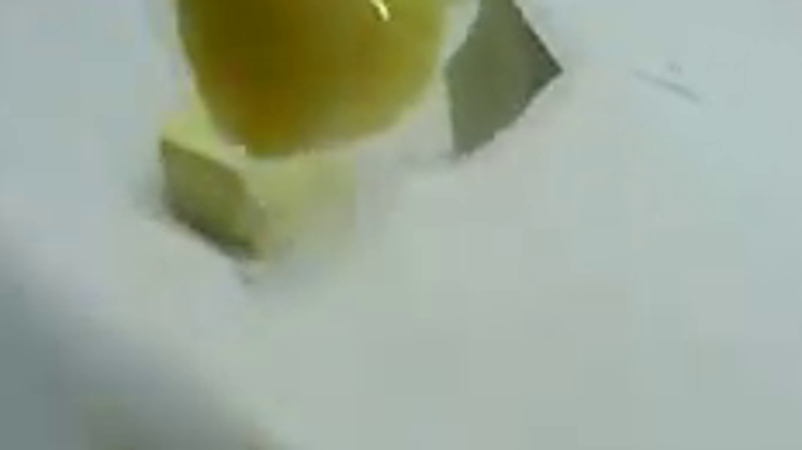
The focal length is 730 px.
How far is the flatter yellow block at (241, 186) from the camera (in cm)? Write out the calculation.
True size ≈ 9.3 cm
Endpoints: (160, 157), (325, 217)
Size in pixels = √((325 - 160)² + (217 - 157)²) = 176 px
Distance = focal length × true size / size in pixels = 730 × 9.3 / 176 = 38.6 cm
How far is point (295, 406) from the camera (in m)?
0.28
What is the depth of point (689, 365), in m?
0.29
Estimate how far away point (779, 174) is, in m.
0.40
